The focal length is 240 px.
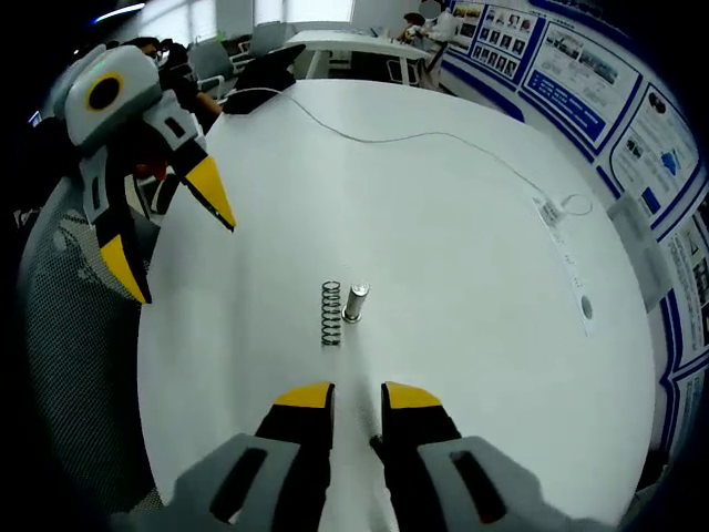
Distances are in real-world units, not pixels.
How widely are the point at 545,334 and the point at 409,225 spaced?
21.3cm

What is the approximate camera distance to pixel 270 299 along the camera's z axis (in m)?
0.19

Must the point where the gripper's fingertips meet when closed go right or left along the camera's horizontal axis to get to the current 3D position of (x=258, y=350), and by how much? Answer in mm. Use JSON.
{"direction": "left", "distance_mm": 85}

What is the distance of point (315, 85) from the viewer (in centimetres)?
43.6

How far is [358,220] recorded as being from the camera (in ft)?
0.79

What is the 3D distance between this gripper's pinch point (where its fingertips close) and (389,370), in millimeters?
57

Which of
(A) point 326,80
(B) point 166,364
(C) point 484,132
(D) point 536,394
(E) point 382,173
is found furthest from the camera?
(A) point 326,80

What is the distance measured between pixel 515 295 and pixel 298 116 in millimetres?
435

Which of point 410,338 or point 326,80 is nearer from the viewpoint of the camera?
point 410,338

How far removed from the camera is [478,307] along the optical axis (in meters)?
0.21

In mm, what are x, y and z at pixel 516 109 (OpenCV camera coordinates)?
(1717, -1796, 1616)

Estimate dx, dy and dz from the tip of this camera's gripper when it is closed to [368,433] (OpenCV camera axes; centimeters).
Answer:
(0.3, 6.1, 2.5)

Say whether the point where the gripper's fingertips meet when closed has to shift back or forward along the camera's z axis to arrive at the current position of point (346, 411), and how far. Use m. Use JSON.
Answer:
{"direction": "forward", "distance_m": 0.032}

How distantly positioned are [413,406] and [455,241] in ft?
0.69

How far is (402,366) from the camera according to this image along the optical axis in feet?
0.59

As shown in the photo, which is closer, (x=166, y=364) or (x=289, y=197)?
(x=166, y=364)

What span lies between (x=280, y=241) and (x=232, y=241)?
53 millimetres

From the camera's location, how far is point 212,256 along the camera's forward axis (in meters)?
0.20

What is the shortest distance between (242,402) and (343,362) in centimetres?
9.1

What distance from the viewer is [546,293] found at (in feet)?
0.77

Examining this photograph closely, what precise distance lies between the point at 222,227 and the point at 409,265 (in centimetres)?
20.0

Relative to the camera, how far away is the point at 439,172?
0.30 metres

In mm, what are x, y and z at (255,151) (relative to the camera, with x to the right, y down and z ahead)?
(-150, -179, 282)

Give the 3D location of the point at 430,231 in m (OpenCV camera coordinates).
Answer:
(0.079, -0.048, 0.247)

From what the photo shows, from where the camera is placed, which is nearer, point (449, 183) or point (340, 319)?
point (340, 319)

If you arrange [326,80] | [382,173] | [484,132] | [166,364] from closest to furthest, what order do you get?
[166,364] → [382,173] → [484,132] → [326,80]

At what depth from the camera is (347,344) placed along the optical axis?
0.599 ft
